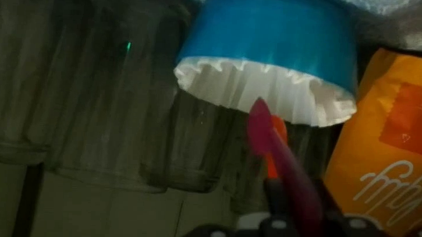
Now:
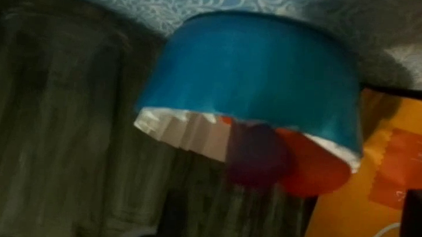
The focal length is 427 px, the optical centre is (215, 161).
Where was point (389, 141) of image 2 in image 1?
[398, 93]
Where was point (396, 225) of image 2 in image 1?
[400, 162]
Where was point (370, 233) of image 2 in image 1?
[379, 168]
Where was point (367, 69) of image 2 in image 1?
[378, 34]
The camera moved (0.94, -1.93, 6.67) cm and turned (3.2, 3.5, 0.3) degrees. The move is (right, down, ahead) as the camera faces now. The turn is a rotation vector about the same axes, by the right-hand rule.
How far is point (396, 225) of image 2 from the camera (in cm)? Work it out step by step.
Same point in image 1: (400, 162)
Lens distortion: small
Without the rotation = (400, 162) rotated by (-3.2, -3.5, -0.3) degrees = (370, 185)
Parallax in y = 185 − 225 = -40 px
Pixels from centre = 185 − 161 = 24 px
Depth = (focal length × move down − pixels from centre × move ahead) / parallax = (427 × (-1.93) − 24 × 6.67) / (-40) = (-824.11 − 160.08) / (-40) = -984.19 / (-40) = 24.6 cm
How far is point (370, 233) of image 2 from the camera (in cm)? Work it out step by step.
Same point in image 1: (379, 168)
Lens distortion: small
Without the rotation = (379, 168) rotated by (-3.2, -3.5, -0.3) degrees = (350, 191)
Parallax in y = 191 − 233 = -42 px
Pixels from centre = 191 − 161 = 30 px
Depth = (focal length × move down − pixels from centre × move ahead) / parallax = (427 × (-1.93) − 30 × 6.67) / (-42) = (-824.11 − 200.1) / (-42) = -1024.21 / (-42) = 24.4 cm
